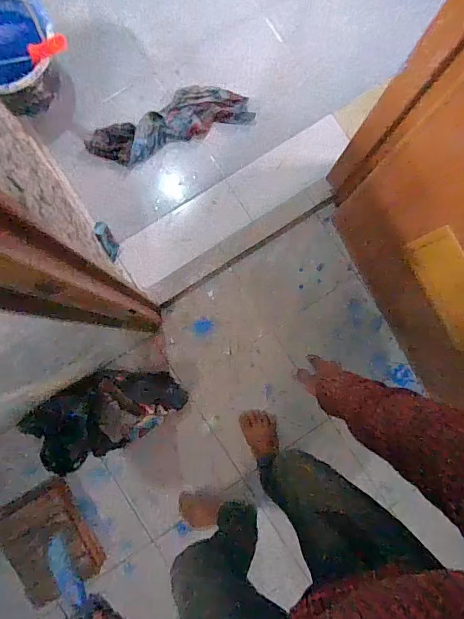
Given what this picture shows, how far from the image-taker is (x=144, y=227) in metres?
1.248

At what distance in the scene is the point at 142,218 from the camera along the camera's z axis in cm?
125.1

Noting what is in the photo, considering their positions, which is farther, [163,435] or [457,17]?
[163,435]

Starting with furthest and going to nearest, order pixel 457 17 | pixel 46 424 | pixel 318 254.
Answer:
pixel 318 254, pixel 46 424, pixel 457 17

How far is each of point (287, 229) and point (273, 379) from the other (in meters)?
0.437

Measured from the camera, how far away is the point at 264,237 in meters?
1.196

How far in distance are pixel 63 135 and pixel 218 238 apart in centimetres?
55.1

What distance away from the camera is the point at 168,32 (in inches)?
51.82

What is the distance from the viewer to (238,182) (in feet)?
4.040

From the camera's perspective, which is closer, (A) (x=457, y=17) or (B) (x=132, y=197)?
(A) (x=457, y=17)

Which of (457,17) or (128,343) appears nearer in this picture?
(457,17)

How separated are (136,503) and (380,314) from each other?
85.3cm

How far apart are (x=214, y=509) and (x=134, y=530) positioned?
22.4cm

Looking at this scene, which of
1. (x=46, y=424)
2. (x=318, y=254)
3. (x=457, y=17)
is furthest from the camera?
(x=318, y=254)

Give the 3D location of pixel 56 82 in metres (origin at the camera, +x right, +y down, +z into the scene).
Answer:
(-0.522, -0.676, 1.219)

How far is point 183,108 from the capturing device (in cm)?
122.7

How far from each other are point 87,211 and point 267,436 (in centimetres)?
83.0

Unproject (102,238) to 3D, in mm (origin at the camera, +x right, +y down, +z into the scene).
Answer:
(-378, -205, 1192)

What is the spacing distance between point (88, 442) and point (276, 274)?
2.299 feet

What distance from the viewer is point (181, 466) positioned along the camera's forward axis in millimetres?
1135

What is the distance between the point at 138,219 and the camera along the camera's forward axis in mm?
1248

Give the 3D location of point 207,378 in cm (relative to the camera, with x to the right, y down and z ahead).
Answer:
(-6.9, 19.5, 116.0)

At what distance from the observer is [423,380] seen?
111.2 centimetres
